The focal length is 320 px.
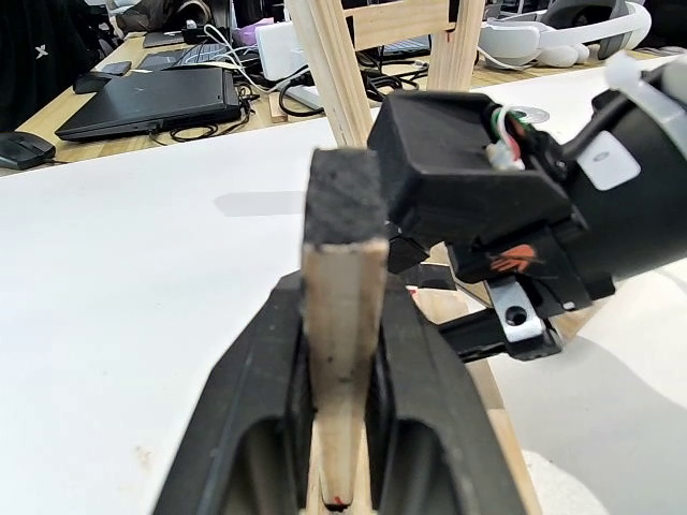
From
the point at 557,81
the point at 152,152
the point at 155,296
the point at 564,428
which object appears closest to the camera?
the point at 564,428

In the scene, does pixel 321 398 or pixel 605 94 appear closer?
pixel 321 398

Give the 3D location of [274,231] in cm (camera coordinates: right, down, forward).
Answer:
(-5.7, -3.0, 27.4)

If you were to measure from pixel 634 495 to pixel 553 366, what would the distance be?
5.8 cm

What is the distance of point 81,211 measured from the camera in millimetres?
317

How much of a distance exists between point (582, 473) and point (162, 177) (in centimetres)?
41.5

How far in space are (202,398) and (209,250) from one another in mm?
223

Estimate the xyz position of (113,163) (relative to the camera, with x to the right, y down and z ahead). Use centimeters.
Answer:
(-27.6, -12.4, 39.6)

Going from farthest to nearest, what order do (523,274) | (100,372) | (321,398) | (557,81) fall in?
(557,81) → (100,372) → (523,274) → (321,398)

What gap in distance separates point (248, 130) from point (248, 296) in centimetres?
34.5

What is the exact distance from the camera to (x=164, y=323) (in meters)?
0.208

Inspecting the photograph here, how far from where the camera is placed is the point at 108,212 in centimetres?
31.2

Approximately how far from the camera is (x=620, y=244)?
89mm

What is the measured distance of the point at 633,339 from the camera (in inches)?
7.02

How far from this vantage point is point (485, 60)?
2.053 ft

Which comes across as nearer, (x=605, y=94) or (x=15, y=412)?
(x=605, y=94)

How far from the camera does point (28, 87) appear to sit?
0.737 metres

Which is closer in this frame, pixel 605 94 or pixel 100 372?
pixel 605 94

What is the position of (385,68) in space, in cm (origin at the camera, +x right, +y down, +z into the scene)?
(9.4, -41.6, 68.7)

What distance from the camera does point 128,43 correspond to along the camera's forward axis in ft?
4.170

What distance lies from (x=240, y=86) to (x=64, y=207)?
43.7cm

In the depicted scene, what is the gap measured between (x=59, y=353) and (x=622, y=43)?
89.4cm

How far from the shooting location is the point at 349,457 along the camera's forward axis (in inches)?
3.50
